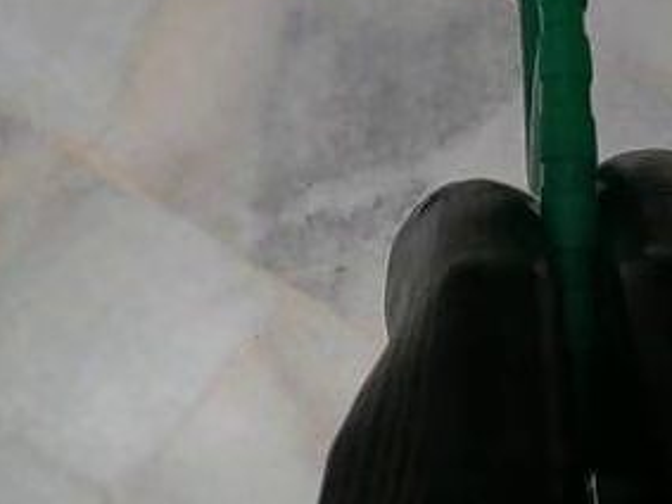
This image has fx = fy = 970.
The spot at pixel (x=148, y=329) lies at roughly 0.747 m from the camera.
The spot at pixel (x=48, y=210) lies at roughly 0.743 m from the camera.
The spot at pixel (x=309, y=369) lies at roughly 0.717 m from the camera.
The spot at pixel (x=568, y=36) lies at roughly 0.083 m from the camera.
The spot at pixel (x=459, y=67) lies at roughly 0.616 m from the camera.
